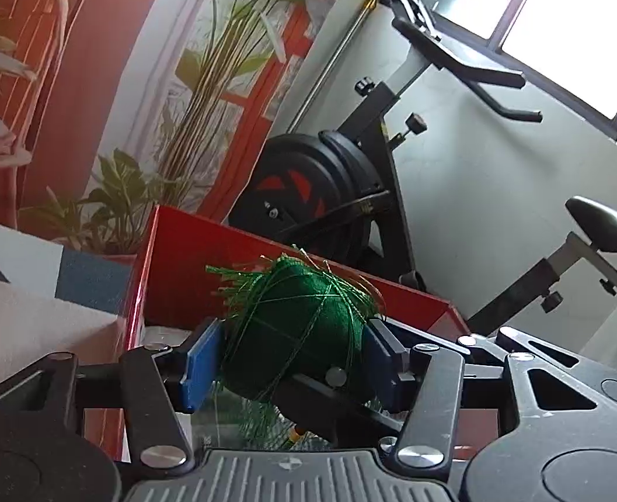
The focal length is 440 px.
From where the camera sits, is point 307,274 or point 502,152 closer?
point 307,274

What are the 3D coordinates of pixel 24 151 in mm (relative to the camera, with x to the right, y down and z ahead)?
(-443, -150, 565)

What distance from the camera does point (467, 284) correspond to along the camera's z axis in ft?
4.038

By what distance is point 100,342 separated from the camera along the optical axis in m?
0.339

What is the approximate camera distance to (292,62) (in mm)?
839

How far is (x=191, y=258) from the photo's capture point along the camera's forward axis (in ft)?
1.160

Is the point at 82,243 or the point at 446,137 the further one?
the point at 446,137

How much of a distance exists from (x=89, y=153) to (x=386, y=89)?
72.6 centimetres

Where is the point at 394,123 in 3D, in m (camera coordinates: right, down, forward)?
(0.255, -0.371, 1.229)

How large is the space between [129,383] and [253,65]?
79.1 centimetres

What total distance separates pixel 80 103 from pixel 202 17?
24.4 cm

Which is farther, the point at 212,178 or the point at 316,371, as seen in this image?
the point at 212,178

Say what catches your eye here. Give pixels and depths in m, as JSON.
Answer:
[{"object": "nearby bike", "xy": [358, 181], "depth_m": 1.102}]

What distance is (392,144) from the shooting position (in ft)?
3.497

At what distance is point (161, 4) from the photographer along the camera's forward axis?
0.564m

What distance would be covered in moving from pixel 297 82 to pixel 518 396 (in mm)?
1426

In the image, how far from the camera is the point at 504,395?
0.286ft

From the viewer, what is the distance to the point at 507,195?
3.755ft
